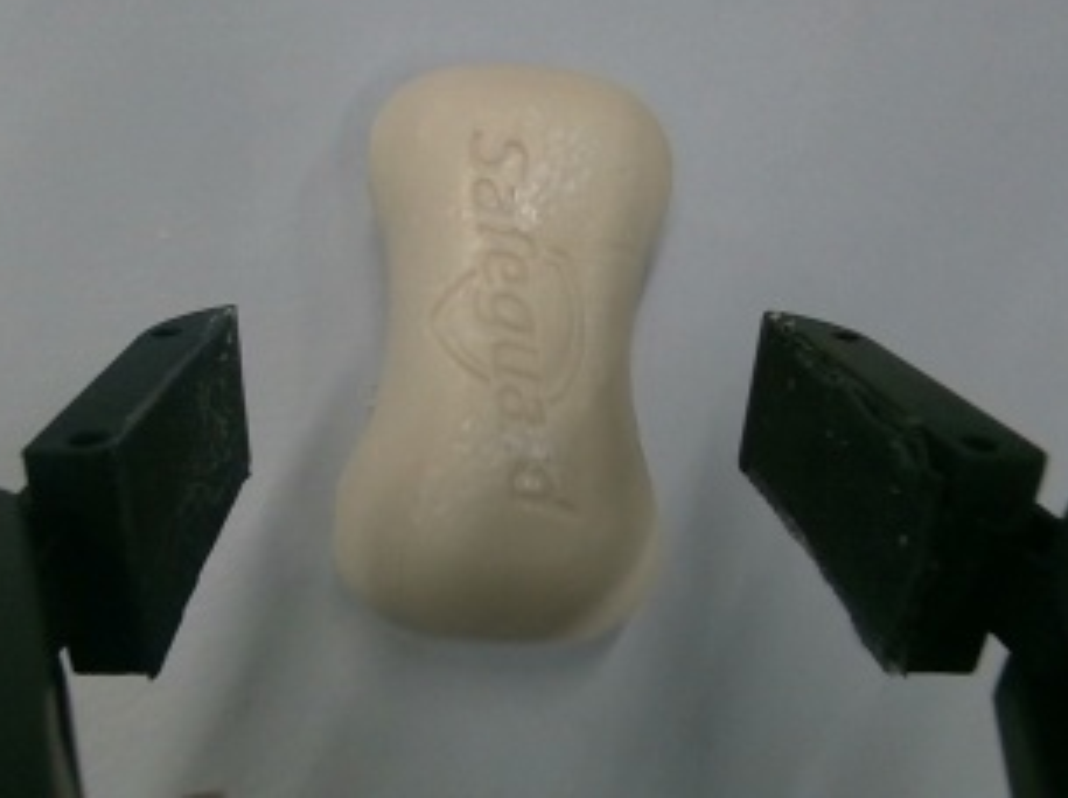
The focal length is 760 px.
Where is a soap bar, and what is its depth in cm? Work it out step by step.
Position in the image: (495, 544)
Opposite edges: (488, 634), (531, 69)
Size in pixels = sqrt((531 - 488)^2 + (634 - 69)^2) = 567 px
Real size ≈ 8.9 cm
Distance = focal length * real size / size in pixels = 760 * 8.9 / 567 = 11.9 cm
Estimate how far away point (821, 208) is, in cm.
15.0
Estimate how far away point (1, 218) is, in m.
0.143
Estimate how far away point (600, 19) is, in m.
0.152
